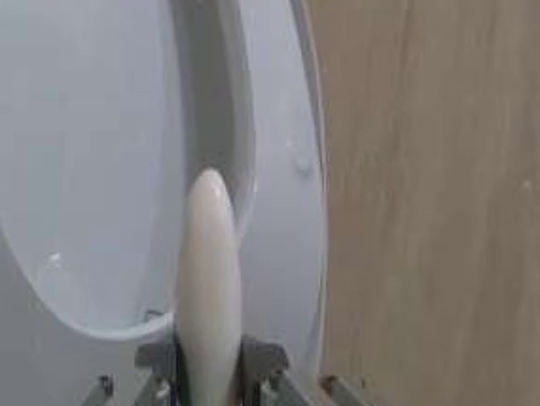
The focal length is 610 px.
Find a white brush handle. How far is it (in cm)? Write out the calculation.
Pixel: (207, 283)
Edges: (177, 300), (241, 300)
Span in the image = 241 - 177 = 64 px
Actual span ~ 2.0 cm
Distance from the camera = focal length * actual span / span in the image = 610 * 2.0 / 64 = 19.1 cm
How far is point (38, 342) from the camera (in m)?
0.293
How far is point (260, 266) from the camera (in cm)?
39.0
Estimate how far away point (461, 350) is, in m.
0.648
